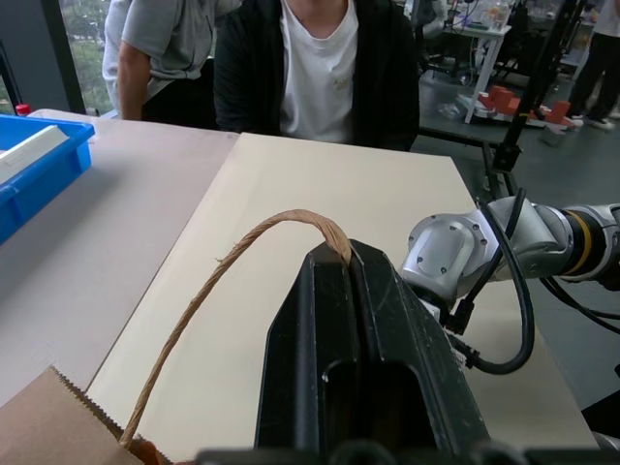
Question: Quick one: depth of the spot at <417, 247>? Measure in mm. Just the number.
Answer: 287

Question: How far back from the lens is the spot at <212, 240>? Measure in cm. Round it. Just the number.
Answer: 45

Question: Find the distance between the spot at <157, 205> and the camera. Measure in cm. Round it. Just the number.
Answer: 50

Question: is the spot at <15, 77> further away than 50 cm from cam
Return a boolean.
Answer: true

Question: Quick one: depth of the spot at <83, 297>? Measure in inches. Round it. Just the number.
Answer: 15

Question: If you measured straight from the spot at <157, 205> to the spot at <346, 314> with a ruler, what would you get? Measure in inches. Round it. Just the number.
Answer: 19

